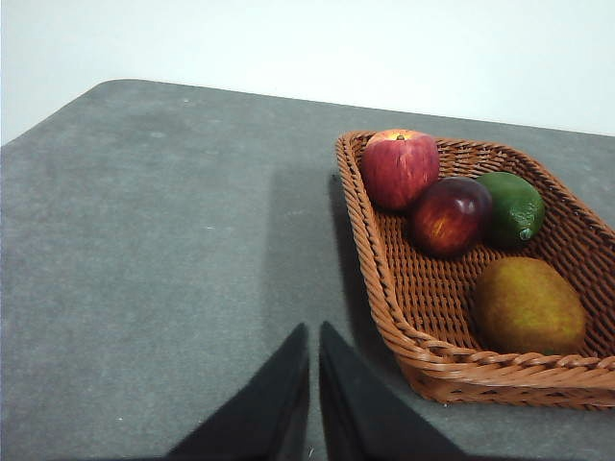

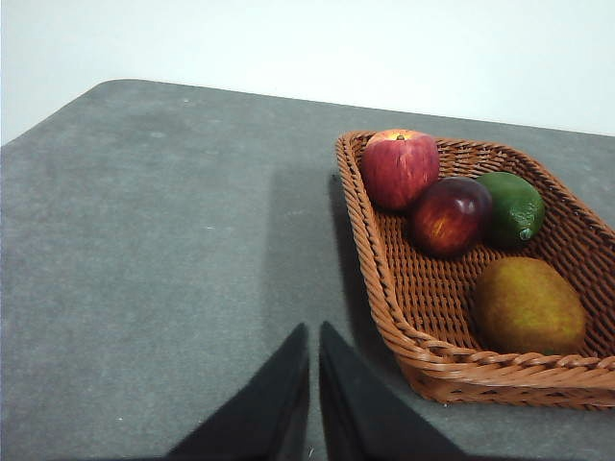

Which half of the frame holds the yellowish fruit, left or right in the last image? Right.
